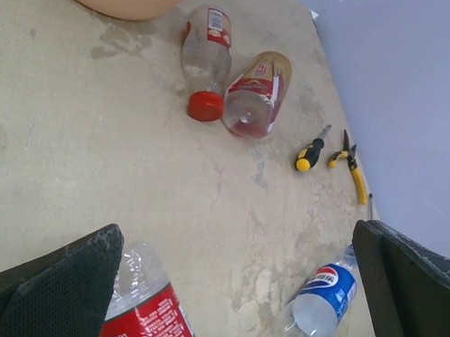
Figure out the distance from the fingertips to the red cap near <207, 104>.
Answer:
The distance separating the red cap near <207, 104> from the fingertips is 31.4 cm.
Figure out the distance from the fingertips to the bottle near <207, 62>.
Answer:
The distance separating the bottle near <207, 62> from the fingertips is 35.0 cm.
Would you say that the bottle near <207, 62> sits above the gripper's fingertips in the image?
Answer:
Yes.
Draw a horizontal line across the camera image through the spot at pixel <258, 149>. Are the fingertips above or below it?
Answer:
In the camera image, the fingertips are below the spot at pixel <258, 149>.
